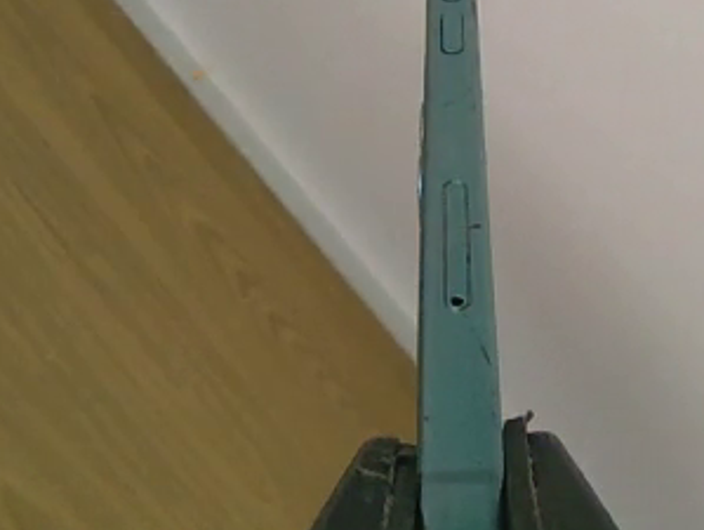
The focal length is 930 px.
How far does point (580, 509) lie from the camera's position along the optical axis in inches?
2.91

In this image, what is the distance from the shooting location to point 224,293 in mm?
518

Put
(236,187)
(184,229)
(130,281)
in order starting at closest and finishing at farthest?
(130,281)
(184,229)
(236,187)

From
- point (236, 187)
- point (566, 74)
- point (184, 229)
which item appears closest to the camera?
point (566, 74)

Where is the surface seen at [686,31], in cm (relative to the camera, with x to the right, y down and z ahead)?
(15.7, -10.9, 41.1)

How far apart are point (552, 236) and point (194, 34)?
258mm

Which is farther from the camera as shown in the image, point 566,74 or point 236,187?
point 236,187

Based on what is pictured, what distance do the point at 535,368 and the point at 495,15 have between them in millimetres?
221

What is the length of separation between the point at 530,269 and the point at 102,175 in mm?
243

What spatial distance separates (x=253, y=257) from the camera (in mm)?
539

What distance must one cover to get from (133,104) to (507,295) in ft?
0.80

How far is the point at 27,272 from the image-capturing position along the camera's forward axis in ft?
1.51

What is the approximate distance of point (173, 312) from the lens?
0.49m

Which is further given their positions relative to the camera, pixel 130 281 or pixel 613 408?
pixel 613 408

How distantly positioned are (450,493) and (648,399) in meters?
0.48

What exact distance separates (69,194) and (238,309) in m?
0.11

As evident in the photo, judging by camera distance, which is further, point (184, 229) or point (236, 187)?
point (236, 187)

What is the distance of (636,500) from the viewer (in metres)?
0.57

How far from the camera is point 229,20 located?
1.842 feet

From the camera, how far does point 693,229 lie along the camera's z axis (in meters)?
0.46

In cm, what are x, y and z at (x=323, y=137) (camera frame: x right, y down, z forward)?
(-1.7, -7.8, 56.6)

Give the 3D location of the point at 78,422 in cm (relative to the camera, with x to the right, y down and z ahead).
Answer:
(-12.2, 7.0, 44.2)

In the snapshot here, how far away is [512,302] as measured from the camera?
54.9 cm
